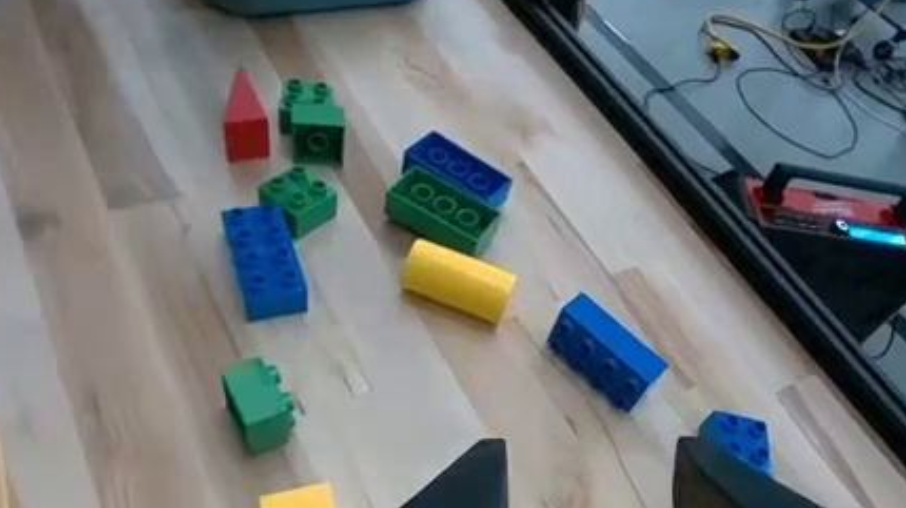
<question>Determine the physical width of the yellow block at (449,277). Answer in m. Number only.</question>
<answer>0.030</answer>
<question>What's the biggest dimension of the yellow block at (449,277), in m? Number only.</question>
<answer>0.060</answer>
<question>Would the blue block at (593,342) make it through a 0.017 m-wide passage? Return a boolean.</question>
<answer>False</answer>
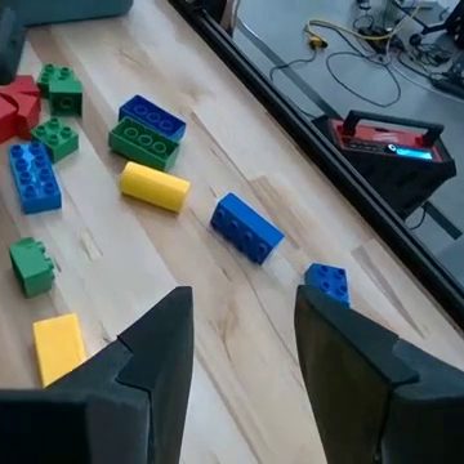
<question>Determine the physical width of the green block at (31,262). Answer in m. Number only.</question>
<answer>0.026</answer>
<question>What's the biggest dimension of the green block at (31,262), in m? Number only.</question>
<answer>0.042</answer>
